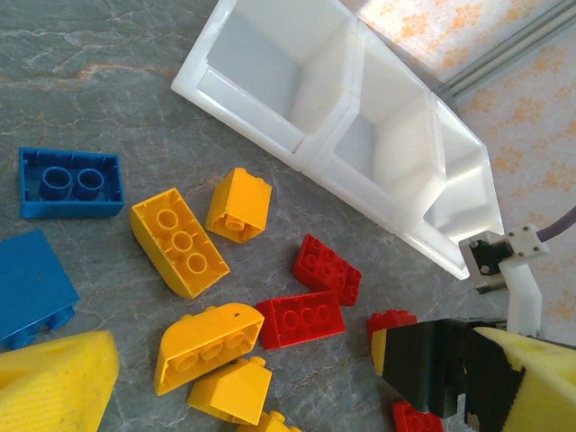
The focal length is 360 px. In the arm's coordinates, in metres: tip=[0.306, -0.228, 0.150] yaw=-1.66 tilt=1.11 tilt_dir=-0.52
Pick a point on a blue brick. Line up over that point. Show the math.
Blue brick: pixel (39, 297)
Going straight down, the gripper lands at: (127, 380)
Offset right in the picture: about -0.053 m
Offset up in the picture: about 0.028 m
Picture right, in the arm's axes = (cos(yaw), sin(yaw)) = (cos(-1.66), sin(-1.66)) = (-0.089, -0.996)
Picture up, in the arm's axes = (-sin(yaw), cos(yaw)) = (0.996, -0.089)
Move = offset right * picture right + offset up * picture up = -0.053 * (-0.089, -0.996) + 0.028 * (0.996, -0.089) = (0.033, 0.050) m
Target = tip + move = (0.306, -0.228) + (0.033, 0.050) = (0.339, -0.178) m
Length of the move = sqrt(0.033^2 + 0.050^2) = 0.060 m
Lined up already (within 0.02 m)? 0.060 >= 0.02, so no
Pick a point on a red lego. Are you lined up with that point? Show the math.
Red lego: pixel (320, 270)
Going straight down, the gripper lands at: (127, 380)
Offset right in the picture: about 0.123 m
Offset up in the picture: about 0.082 m
Picture right, in the arm's axes = (cos(yaw), sin(yaw)) = (cos(-1.66), sin(-1.66)) = (-0.089, -0.996)
Picture up, in the arm's axes = (-sin(yaw), cos(yaw)) = (0.996, -0.089)
Move = offset right * picture right + offset up * picture up = 0.123 * (-0.089, -0.996) + 0.082 * (0.996, -0.089) = (0.071, -0.130) m
Target = tip + move = (0.306, -0.228) + (0.071, -0.130) = (0.377, -0.358) m
Length of the move = sqrt(0.071^2 + (-0.130)^2) = 0.148 m
Lined up (within 0.02 m)? 0.148 >= 0.02, so no
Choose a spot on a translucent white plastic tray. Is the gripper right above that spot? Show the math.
Translucent white plastic tray: pixel (294, 74)
Going straight down, the gripper lands at: (127, 380)
Offset right in the picture: about 0.114 m
Offset up in the picture: about 0.312 m
Picture right, in the arm's axes = (cos(yaw), sin(yaw)) = (cos(-1.66), sin(-1.66)) = (-0.089, -0.996)
Picture up, in the arm's axes = (-sin(yaw), cos(yaw)) = (0.996, -0.089)
Move = offset right * picture right + offset up * picture up = 0.114 * (-0.089, -0.996) + 0.312 * (0.996, -0.089) = (0.301, -0.141) m
Target = tip + move = (0.306, -0.228) + (0.301, -0.141) = (0.607, -0.369) m
Length of the move = sqrt(0.301^2 + (-0.141)^2) = 0.332 m
Lined up (within 0.02 m)? 0.332 >= 0.02, so no
